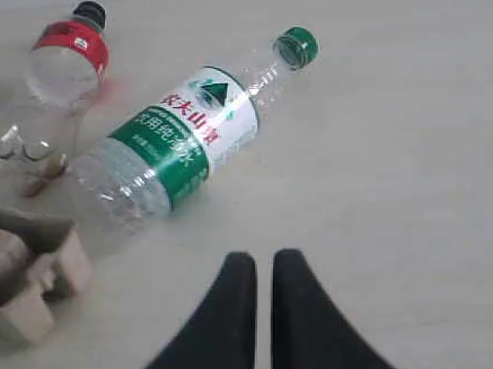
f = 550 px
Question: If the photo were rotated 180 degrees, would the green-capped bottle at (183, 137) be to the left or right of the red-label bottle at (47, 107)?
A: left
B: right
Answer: A

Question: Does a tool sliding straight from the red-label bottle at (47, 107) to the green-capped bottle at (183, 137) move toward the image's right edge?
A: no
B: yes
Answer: B

